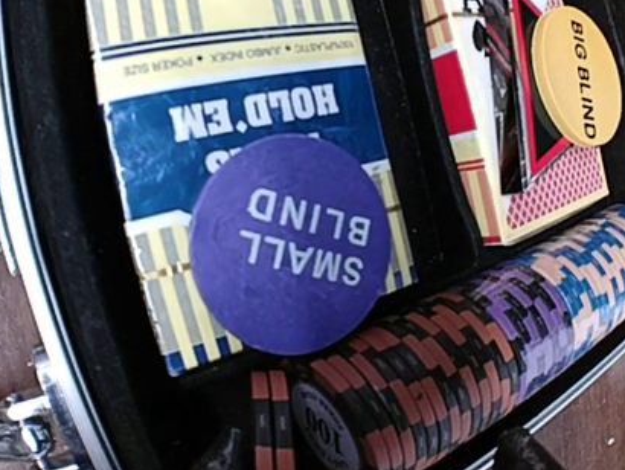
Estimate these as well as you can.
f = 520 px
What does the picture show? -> It shows an open case holding a row of poker chips, two packs of playing cards and two blind buttons.
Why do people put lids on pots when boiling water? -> A lid keeps heat in, so the water boils faster.
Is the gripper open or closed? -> Can't tell from this view
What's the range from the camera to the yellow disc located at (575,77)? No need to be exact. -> 140 millimeters.
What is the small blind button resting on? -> The small blind button is on top of the blue and yellow card box.
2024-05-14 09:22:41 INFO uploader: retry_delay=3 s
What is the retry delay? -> The retry delay is 3 seconds.
